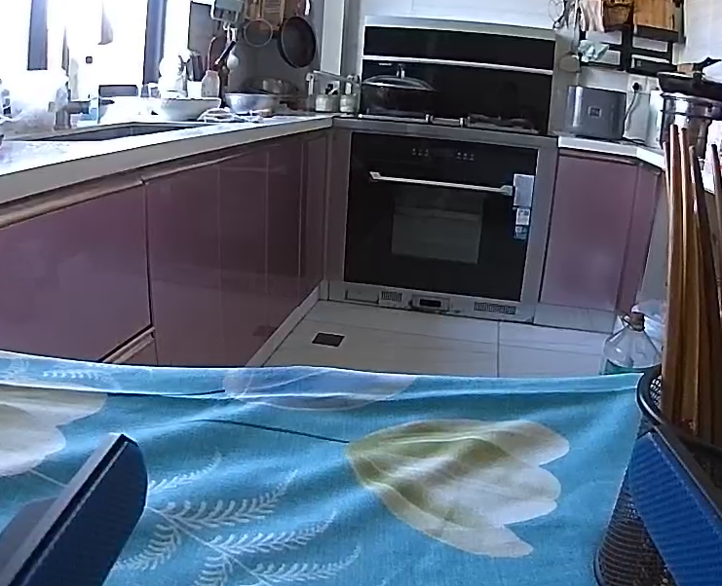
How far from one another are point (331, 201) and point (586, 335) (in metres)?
1.202

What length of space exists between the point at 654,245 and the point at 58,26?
2206 mm

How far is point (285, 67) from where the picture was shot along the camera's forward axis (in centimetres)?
275.9

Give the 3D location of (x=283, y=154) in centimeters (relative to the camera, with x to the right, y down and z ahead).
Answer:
(-25.4, -44.6, 189.3)

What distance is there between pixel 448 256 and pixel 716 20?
5.066 ft

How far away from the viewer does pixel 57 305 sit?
0.878m

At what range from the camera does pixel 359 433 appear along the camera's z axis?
1.178ft

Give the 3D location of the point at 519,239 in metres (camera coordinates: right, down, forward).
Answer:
(0.642, -0.213, 2.367)

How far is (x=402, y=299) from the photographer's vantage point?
2.563 meters

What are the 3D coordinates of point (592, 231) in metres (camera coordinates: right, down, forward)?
(0.931, -0.244, 2.280)

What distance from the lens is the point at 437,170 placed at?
7.706 ft

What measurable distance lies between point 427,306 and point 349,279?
1.155ft

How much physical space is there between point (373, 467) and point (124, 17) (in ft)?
7.365

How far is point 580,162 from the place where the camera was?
2200mm

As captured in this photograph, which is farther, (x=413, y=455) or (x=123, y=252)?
(x=123, y=252)

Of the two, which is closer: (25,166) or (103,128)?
(25,166)

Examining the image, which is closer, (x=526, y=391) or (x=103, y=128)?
(x=526, y=391)

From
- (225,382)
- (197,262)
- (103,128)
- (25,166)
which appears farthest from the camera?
(103,128)

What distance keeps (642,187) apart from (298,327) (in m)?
1.463

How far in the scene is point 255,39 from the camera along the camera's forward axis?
2640 mm

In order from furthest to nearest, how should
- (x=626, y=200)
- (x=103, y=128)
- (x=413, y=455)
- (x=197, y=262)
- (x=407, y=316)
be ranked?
1. (x=407, y=316)
2. (x=626, y=200)
3. (x=103, y=128)
4. (x=197, y=262)
5. (x=413, y=455)

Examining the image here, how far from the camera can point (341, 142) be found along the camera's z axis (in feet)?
7.849

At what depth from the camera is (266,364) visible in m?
2.008
